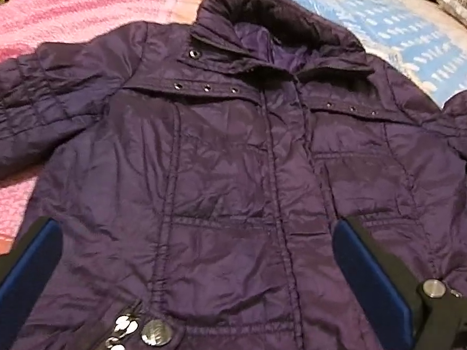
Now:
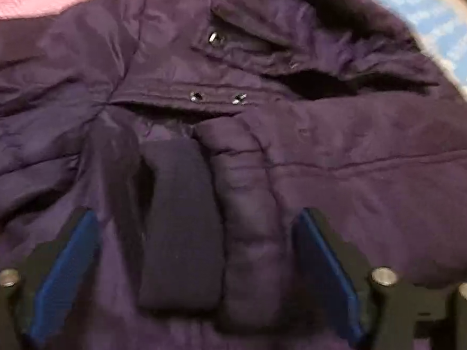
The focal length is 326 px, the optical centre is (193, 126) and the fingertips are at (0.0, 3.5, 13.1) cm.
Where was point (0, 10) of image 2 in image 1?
[46, 40]
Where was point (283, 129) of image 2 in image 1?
[236, 106]
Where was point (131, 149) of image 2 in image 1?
[134, 109]
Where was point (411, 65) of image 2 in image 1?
[353, 61]
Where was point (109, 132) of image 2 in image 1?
[121, 102]
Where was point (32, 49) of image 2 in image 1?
[72, 60]
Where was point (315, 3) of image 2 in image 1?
[271, 26]
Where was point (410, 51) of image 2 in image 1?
[353, 52]
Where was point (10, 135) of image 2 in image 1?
[60, 103]
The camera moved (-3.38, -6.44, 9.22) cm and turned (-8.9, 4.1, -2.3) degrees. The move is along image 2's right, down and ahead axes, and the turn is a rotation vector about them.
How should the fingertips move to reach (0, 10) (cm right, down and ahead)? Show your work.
Match in image 1: (46, 40)
Lens distortion: too large to triangulate
Estimated depth ≈ 23.5 cm
Right of the camera ≈ -16.8 cm
Down from the camera ≈ -10.1 cm
Offset = (right, down, depth) - fingertips = (-16.8, -10.1, 23.5) - (0.0, 3.5, 13.1) = (-16.8, -13.6, 10.4) cm
If I closed now, would that point be between the fingertips? no
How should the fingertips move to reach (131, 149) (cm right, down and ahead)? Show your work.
Match in image 1: (134, 109)
Lens distortion: small
Corrected for the turn = (134, 109) rotated by (8.9, -4.1, 2.3) degrees = (110, 54)
Shift in y = 54 - 149 = -95 px
Pixels from centre = 54 - 126 = -72 px
Depth = (focal length × move down - pixels from centre × move ahead) / shift = (326 × (-6.44) - (-72) × 9.22) / (-95) = (-2099.44 - (-663.84)) / (-95) = -1435.6 / (-95) = 15.1 cm
Right of the camera = (x - centre x) × depth / focal length = (131 - 193) × 15.1 / 326 = -2.9 cm
Down from the camera = (y - centre y) × depth / focal length = (149 - 126) × 15.1 / 326 = 1.1 cm
Offset = (right, down, depth) - fingertips = (-2.9, 1.1, 15.1) - (0.0, 3.5, 13.1) = (-2.9, -2.4, 2.0) cm
If I closed now, would that point be between the fingertips? no
